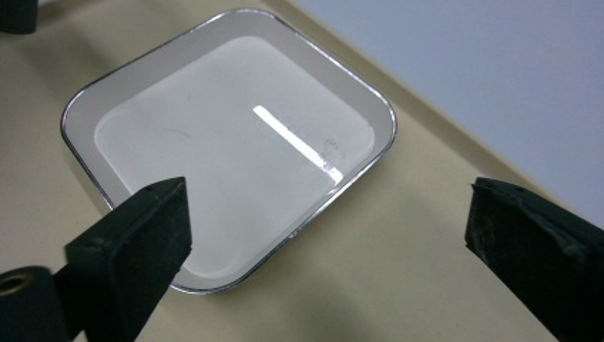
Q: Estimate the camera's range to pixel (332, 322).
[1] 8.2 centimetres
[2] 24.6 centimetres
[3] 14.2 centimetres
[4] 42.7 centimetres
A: 3
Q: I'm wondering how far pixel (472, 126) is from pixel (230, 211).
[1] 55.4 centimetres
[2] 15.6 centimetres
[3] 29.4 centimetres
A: 2
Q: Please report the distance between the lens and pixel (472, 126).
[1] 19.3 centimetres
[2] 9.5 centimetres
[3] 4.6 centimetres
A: 1
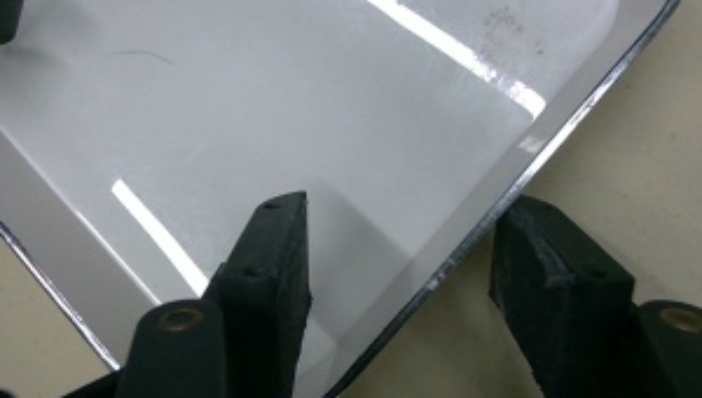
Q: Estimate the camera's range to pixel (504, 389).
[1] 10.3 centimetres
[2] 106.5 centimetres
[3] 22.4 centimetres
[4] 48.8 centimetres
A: 1
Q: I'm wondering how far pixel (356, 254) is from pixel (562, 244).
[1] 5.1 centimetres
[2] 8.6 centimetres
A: 1
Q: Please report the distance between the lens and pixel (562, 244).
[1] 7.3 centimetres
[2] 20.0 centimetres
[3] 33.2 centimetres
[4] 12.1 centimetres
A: 1
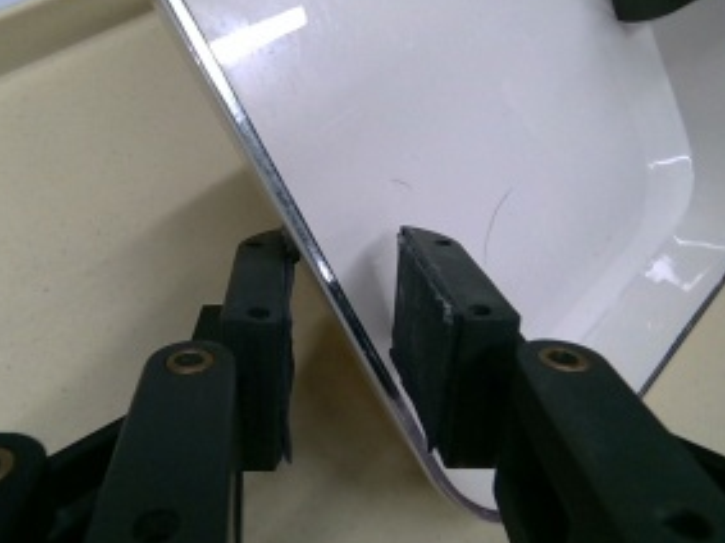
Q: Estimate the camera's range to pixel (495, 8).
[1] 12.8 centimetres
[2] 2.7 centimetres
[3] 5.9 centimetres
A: 1
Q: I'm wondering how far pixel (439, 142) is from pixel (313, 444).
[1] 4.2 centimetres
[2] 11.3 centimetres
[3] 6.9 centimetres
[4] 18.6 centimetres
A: 3
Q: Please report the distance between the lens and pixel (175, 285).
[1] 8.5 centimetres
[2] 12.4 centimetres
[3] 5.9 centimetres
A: 2
